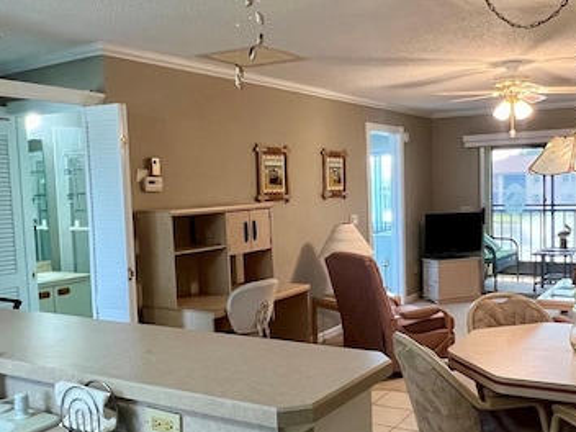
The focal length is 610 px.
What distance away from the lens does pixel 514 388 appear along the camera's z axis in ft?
7.41

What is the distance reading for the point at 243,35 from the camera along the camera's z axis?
361 centimetres

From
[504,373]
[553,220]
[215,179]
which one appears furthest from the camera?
[553,220]

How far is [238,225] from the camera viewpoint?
444 cm

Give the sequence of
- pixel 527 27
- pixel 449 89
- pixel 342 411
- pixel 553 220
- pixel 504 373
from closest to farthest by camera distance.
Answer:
1. pixel 342 411
2. pixel 504 373
3. pixel 527 27
4. pixel 449 89
5. pixel 553 220

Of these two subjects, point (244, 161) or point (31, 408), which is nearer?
point (31, 408)

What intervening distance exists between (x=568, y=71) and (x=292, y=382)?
443cm

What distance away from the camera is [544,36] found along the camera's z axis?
3.67m

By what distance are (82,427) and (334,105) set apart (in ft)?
16.4

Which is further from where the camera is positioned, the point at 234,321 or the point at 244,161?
the point at 244,161

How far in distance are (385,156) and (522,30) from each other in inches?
151

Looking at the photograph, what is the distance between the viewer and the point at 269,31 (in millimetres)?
3510

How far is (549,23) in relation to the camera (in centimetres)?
336

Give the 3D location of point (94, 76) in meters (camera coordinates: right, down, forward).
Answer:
(-1.19, -0.86, 3.93)

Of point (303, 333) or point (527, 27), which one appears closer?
point (527, 27)

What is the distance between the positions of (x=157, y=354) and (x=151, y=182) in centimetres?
257

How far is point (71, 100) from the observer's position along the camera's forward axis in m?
3.73

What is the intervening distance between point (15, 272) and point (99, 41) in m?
1.57

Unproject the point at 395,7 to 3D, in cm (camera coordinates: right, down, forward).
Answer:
(54, -103, 303)

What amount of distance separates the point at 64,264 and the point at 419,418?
3412 mm

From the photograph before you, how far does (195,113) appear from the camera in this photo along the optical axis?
4521mm

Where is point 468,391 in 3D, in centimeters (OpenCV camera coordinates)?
(69, 68, 228)

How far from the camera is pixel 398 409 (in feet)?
12.8
